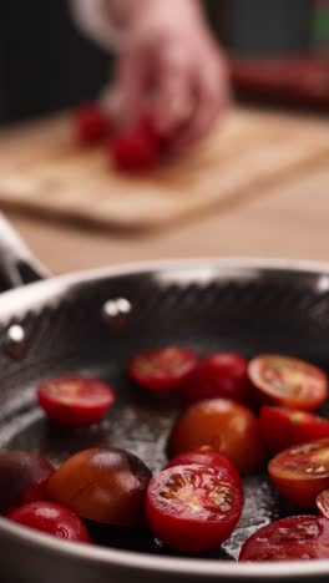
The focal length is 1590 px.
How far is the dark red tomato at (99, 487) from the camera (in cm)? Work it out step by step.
Endpoints: (47, 485), (147, 485)
True size ≈ 3.3 cm
Size in pixels = 147 - 47 = 100 px
Distance = focal length * true size / size in pixels = 1590 * 3.3 / 100 = 52.5 cm
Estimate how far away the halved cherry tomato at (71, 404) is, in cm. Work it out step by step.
Endpoints: (37, 401), (114, 401)
True size ≈ 3.0 cm
Size in pixels = 114 - 37 = 77 px
Distance = focal length * true size / size in pixels = 1590 * 3.0 / 77 = 61.9 cm
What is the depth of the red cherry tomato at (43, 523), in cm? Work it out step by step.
Endpoints: (9, 511), (90, 540)
True size ≈ 2.7 cm
Size in pixels = sqrt((90 - 9)^2 + (540 - 511)^2) = 86 px
Distance = focal length * true size / size in pixels = 1590 * 2.7 / 86 = 49.9 cm
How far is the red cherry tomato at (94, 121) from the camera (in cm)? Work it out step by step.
Endpoints: (94, 104), (94, 144)
True size ≈ 2.9 cm
Size in pixels = 144 - 104 = 40 px
Distance = focal length * true size / size in pixels = 1590 * 2.9 / 40 = 115.3 cm
